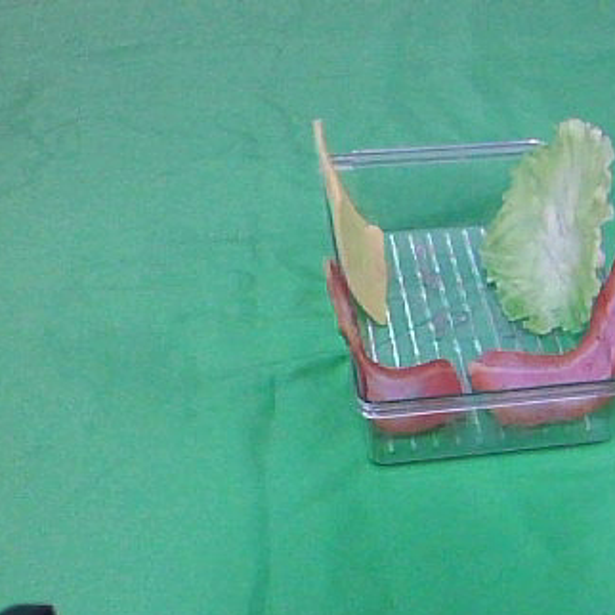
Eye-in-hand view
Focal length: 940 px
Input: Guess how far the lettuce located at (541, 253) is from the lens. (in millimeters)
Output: Approximately 496 mm
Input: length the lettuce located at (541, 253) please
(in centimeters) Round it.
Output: Approximately 11 cm
